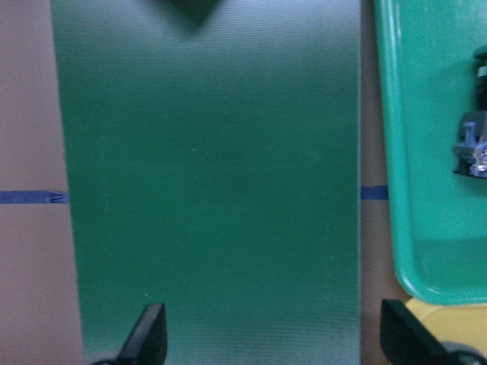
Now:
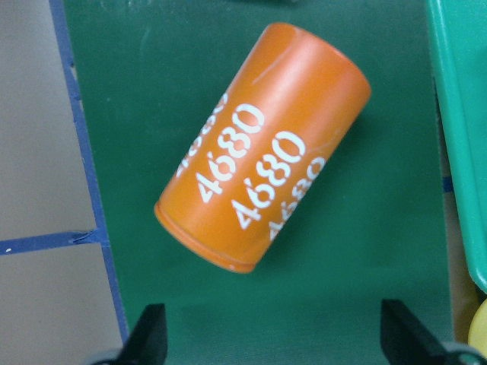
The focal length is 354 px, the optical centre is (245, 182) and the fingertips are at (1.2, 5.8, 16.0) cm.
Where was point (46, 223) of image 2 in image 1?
[28, 180]
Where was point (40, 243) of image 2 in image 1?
[21, 198]
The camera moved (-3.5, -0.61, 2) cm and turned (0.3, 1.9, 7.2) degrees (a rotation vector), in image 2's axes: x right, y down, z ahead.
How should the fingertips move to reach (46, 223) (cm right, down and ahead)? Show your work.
Match in image 1: (28, 180)
Lens distortion: small
With the camera's turn undone = (28, 180) rotated by (-0.3, -1.9, -7.2) degrees = (13, 210)
Disparity in x = 13 − 46 = -33 px
Pixels from centre = 13 − 245 = -232 px
Depth = (focal length × move right − pixels from centre × move ahead) ÷ disparity = (354 × (-3.5) − (-232) × 2) ÷ (-33) = (-1239 − (-464)) ÷ (-33) = -775 ÷ (-33) = 23.5 cm
Right of the camera = (x − centre x) × depth ÷ focal length = (46 − 245) × 23.5 ÷ 354 = -13.2 cm
Down from the camera = (y − centre y) × depth ÷ focal length = (223 − 182) × 23.5 ÷ 354 = 2.7 cm
From the fingertips = (right, down, depth) − fingertips = (-13.2, 2.7, 23.5) − (1.2, 5.8, 16.0) = (-14.4, -3.1, 7.5) cm
Would closing now pinch that exact spot? no
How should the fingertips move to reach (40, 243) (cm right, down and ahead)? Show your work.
Match in image 1: (21, 198)
Lens distortion: small
With the camera's turn undone = (21, 198) rotated by (-0.3, -1.9, -7.2) degrees = (8, 230)
Disparity in x = 8 − 40 = -32 px
Pixels from centre = 8 − 245 = -237 px
Depth = (focal length × move right − pixels from centre × move ahead) ÷ disparity = (354 × (-3.5) − (-237) × 2) ÷ (-32) = (-1239 − (-474)) ÷ (-32) = -765 ÷ (-32) = 23.9 cm
Right of the camera = (x − centre x) × depth ÷ focal length = (40 − 245) × 23.9 ÷ 354 = -13.8 cm
Down from the camera = (y − centre y) × depth ÷ focal length = (243 − 182) × 23.9 ÷ 354 = 4.1 cm
From the fingertips = (right, down, depth) − fingertips = (-13.8, 4.1, 23.9) − (1.2, 5.8, 16.0) = (-15.0, -1.7, 7.9) cm
Would closing now pinch that exact spot? no
